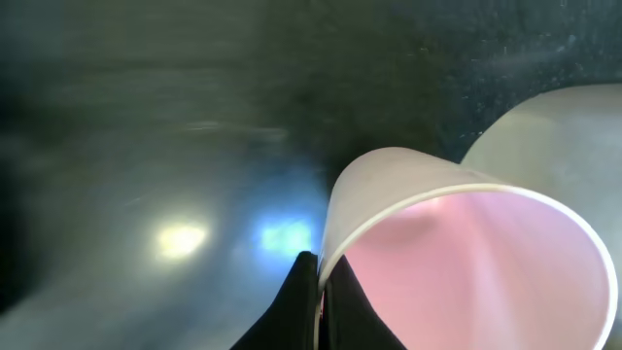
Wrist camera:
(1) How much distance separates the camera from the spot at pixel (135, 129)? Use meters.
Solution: 0.171 m
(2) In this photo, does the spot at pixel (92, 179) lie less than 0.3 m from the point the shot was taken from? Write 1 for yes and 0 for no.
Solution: 1
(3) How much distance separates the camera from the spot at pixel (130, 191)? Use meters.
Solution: 0.175 m
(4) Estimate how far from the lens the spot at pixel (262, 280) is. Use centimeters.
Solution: 19.3 cm
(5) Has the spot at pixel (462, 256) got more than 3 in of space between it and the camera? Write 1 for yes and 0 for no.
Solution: 1
